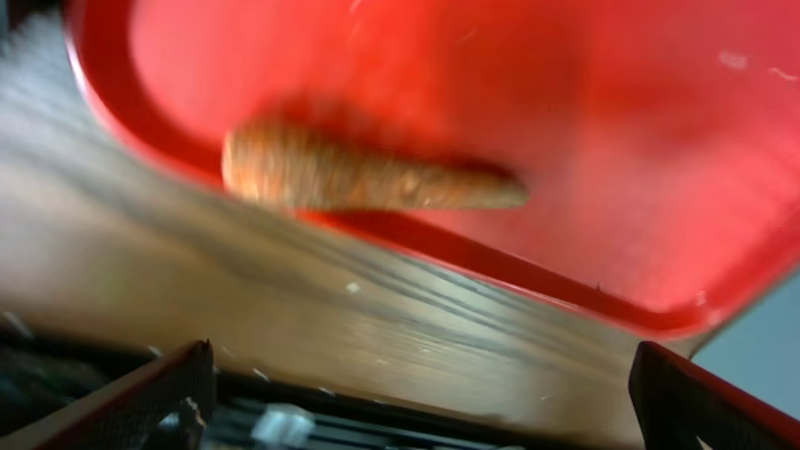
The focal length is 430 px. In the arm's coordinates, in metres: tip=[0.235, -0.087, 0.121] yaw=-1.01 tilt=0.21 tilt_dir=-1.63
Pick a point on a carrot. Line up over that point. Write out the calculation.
Carrot: pixel (293, 170)
Spot straight below the gripper: (378, 147)
Gap right in the image ~ -0.034 m
Gap up in the image ~ 0.002 m
Image right, in the arm's axes = (cos(yaw), sin(yaw)) = (cos(-1.01), sin(-1.01)) = (0.532, -0.847)
Image up, in the arm's axes = (-sin(yaw), cos(yaw)) = (0.847, 0.532)
Move = gap right * image right + gap up * image up = -0.034 * (0.532, -0.847) + 0.002 * (0.847, 0.532) = (-0.016, 0.030) m
Target = tip + move = (0.235, -0.087) + (-0.016, 0.030) = (0.219, -0.057) m
Distance to move = sqrt((-0.016)**2 + 0.030**2) = 0.034 m
Lined up already (within 0.02 m)? 0.034 >= 0.02, so no
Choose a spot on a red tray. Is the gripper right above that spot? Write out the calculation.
Red tray: pixel (646, 86)
Spot straight below the gripper: (378, 147)
Gap right in the image ~ 0.133 m
Gap up in the image ~ 0.018 m
Image right, in the arm's axes = (cos(yaw), sin(yaw)) = (cos(-1.01), sin(-1.01)) = (0.532, -0.847)
Image up, in the arm's axes = (-sin(yaw), cos(yaw)) = (0.847, 0.532)
Move = gap right * image right + gap up * image up = 0.133 * (0.532, -0.847) + 0.018 * (0.847, 0.532) = (0.086, -0.103) m
Target = tip + move = (0.235, -0.087) + (0.086, -0.103) = (0.321, -0.190) m
Distance to move = sqrt(0.086**2 + (-0.103)**2) = 0.134 m
Lined up (within 0.02 m)? 0.134 >= 0.02, so no
